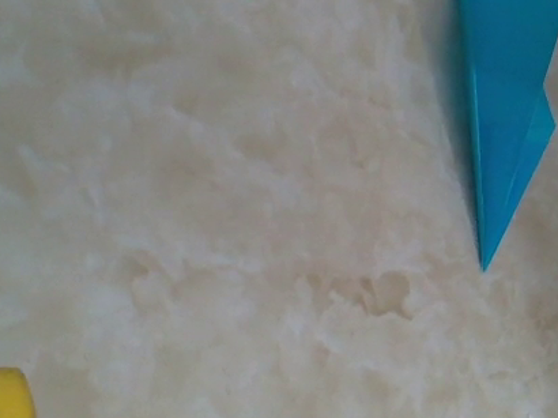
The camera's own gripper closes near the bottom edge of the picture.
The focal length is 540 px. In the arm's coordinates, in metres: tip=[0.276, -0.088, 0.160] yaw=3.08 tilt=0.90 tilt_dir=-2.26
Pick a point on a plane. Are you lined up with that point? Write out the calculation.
Plane: at (505, 131)
Where the gripper would land if lowered straight down: (73, 359)
Gap right in the picture ≈ 0.259 m
Gap up in the picture ≈ 0.144 m
Picture right, in the arm's axes = (cos(yaw), sin(yaw)) = (cos(3.08), sin(3.08)) = (-0.998, 0.062)
Picture up, in the arm's axes = (-sin(yaw), cos(yaw)) = (-0.062, -0.998)
Move = gap right × picture right + gap up × picture up = 0.259 × (-0.998, 0.062) + 0.144 × (-0.062, -0.998) = (-0.267, -0.128) m
New position = tip + move = (0.276, -0.088) + (-0.267, -0.128) = (0.009, -0.216) m
Distance to move = √((-0.267)² + (-0.128)²) = 0.296 m
Lined up (within 0.02 m)? 0.296 ≥ 0.02, so no
